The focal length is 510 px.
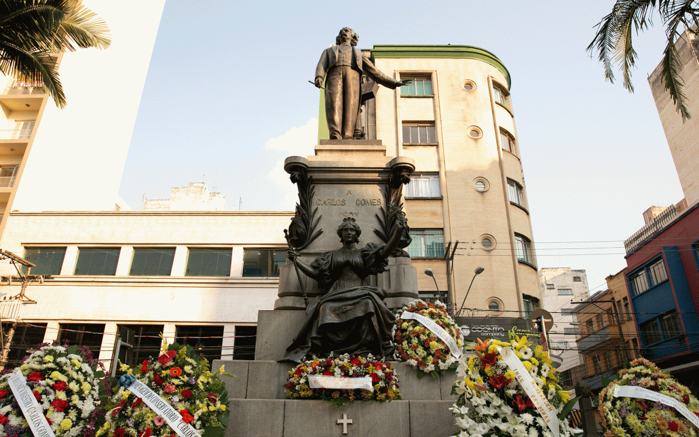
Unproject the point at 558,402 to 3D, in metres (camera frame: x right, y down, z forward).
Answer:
(1.74, 1.54, 4.25)

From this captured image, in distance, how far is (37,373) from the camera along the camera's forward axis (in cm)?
484

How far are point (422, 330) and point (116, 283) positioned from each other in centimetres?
2555

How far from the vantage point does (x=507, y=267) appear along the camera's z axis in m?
28.3

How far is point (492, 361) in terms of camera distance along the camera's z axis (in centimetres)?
435

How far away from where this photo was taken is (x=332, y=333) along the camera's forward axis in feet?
22.7

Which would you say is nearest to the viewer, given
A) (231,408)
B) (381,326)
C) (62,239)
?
(231,408)

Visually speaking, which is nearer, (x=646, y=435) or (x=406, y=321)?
(x=646, y=435)

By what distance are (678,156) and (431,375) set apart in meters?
40.9

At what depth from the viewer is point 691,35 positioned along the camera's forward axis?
2987cm

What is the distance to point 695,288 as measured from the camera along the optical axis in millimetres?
29336

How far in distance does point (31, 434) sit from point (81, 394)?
506 millimetres

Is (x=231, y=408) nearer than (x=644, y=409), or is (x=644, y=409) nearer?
(x=644, y=409)

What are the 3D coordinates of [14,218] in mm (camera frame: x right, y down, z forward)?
(-19833, 15, 30487)

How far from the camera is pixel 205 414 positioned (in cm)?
478

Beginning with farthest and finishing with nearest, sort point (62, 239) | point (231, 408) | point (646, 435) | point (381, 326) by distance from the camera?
point (62, 239) → point (381, 326) → point (231, 408) → point (646, 435)

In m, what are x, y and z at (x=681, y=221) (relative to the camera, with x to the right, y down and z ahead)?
(20.31, 0.18, 31.14)

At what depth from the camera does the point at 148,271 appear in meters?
29.0

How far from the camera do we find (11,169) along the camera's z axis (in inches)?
1347

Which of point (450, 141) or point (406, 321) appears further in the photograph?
point (450, 141)

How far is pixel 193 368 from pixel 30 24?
45.7 ft

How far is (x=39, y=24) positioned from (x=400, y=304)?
43.6ft

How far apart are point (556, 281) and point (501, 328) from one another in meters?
46.4
